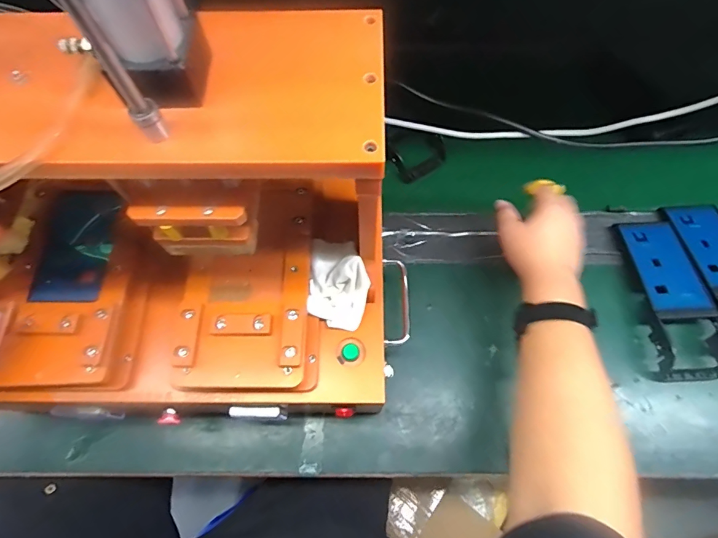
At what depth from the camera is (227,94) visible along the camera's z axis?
0.807 feet

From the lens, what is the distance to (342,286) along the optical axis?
0.421 metres

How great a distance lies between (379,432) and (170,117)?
406 millimetres

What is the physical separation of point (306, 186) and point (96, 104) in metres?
0.230

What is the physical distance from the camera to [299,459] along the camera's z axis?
1.625 ft

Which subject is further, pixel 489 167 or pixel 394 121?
pixel 489 167

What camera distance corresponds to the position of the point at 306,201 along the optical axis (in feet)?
1.468

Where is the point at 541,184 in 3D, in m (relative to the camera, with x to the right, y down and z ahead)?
(0.215, -0.100, 0.503)

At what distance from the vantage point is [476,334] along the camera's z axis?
1.788 ft

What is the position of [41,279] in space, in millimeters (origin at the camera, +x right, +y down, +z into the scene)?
(-317, 11, 425)

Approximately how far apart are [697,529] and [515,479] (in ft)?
3.844

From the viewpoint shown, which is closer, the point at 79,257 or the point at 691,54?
the point at 79,257

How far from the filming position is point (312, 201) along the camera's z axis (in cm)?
45.3

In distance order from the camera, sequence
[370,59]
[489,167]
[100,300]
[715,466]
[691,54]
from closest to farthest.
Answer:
1. [370,59]
2. [100,300]
3. [715,466]
4. [489,167]
5. [691,54]

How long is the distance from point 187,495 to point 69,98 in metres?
1.123

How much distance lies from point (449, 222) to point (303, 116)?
1.299 ft

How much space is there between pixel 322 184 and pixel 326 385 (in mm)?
217

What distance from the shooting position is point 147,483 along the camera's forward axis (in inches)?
25.85

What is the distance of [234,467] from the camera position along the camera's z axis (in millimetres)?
494

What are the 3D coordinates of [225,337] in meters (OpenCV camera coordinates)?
(-0.122, 0.063, 0.390)

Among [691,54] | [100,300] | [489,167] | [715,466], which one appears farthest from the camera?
[691,54]

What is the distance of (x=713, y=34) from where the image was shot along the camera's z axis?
0.731 meters

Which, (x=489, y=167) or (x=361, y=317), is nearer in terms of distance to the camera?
(x=361, y=317)
